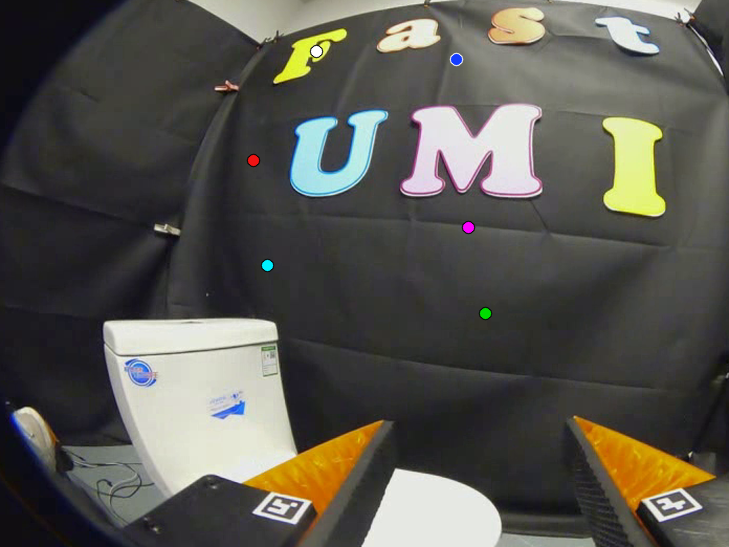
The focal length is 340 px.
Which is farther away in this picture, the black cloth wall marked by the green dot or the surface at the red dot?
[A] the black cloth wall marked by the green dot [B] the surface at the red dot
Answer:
B
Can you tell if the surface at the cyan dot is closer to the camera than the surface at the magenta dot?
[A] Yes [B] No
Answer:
B
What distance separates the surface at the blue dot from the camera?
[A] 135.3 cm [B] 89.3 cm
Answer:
B
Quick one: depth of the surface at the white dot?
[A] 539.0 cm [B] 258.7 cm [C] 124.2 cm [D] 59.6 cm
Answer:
C
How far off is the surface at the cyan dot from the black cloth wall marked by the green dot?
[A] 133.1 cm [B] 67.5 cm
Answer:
B
